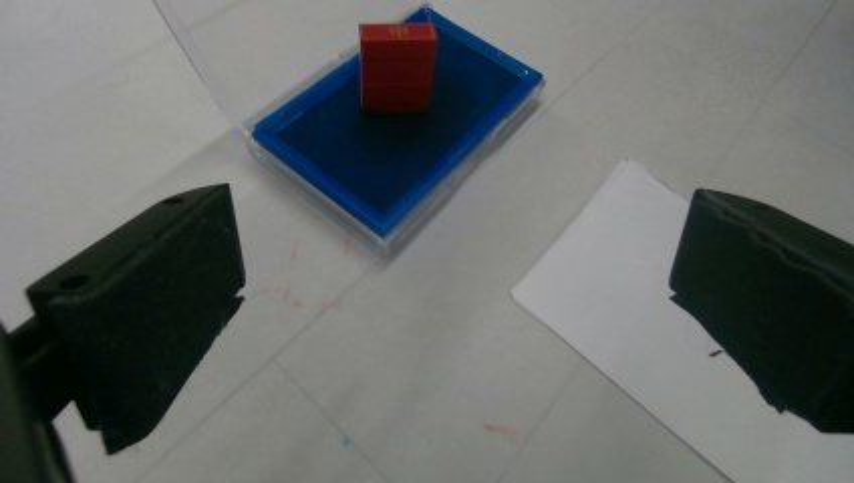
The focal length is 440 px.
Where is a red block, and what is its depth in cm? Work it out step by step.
Position in the image: (399, 45)
Endpoints: (361, 68), (432, 68)
Size in pixels = 432 - 361 = 71 px
Actual size: about 3.1 cm
Depth = focal length * actual size / size in pixels = 440 * 3.1 / 71 = 19.2 cm
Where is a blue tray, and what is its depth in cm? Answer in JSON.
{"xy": [375, 159], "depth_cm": 20.2}
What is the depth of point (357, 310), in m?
0.181
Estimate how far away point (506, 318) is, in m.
0.185
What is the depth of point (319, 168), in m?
0.196
